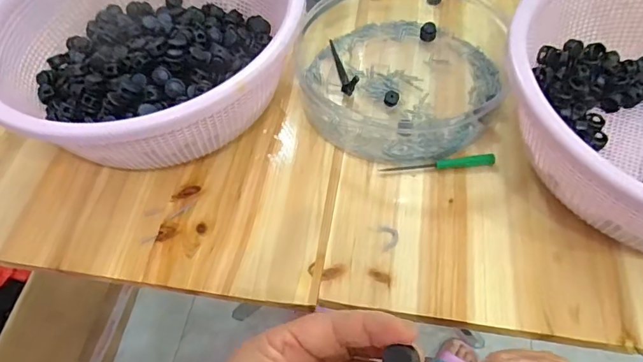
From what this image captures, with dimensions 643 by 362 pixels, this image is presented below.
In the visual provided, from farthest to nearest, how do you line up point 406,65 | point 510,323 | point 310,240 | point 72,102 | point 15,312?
point 15,312, point 406,65, point 72,102, point 310,240, point 510,323

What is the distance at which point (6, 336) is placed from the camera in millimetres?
740

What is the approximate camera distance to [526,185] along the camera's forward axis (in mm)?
387

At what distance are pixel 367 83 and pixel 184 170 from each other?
0.635ft

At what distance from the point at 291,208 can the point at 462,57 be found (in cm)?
24.1

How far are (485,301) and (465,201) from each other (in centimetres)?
8.6

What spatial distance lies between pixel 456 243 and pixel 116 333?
0.978 metres

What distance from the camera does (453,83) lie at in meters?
0.456

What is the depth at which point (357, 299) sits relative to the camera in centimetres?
34.2

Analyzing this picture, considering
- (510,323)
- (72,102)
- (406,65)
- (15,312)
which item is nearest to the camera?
(510,323)

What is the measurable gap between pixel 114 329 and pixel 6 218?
76.7cm

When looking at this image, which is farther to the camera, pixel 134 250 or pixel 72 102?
pixel 72 102

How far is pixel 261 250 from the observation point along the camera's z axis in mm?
369

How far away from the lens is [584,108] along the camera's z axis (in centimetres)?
41.1

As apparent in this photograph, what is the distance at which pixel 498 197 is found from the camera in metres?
0.383

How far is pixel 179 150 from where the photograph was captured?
1.237 feet

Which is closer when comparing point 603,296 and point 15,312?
point 603,296

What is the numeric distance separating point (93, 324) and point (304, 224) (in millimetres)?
757

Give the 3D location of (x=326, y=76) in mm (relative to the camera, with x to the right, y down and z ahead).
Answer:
(6, -106, 471)

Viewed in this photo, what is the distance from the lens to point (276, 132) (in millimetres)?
436

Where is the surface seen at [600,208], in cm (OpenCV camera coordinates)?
(19.1, 1.9, 31.7)

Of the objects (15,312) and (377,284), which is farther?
(15,312)

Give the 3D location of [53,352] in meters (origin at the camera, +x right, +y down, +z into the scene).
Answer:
(-0.484, 0.309, 0.835)
